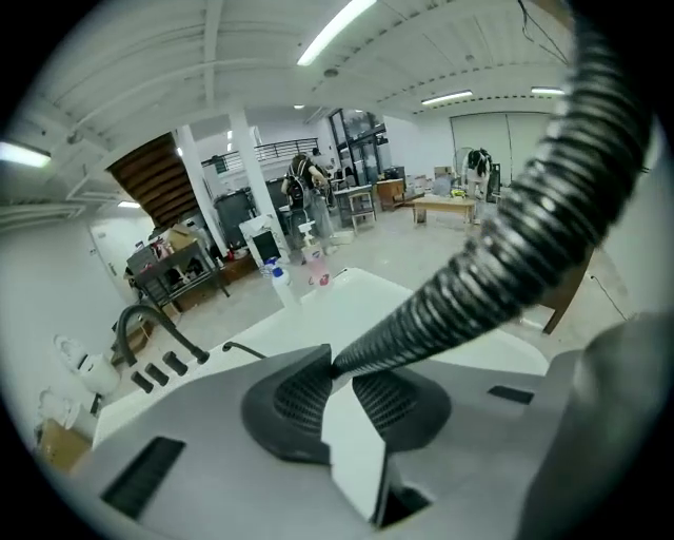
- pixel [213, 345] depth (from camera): 1.20 metres
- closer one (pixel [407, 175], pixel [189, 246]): Pixel [189, 246]
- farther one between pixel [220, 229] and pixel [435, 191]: Pixel [435, 191]
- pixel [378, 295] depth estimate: 0.52 metres
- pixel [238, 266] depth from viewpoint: 2.29 metres
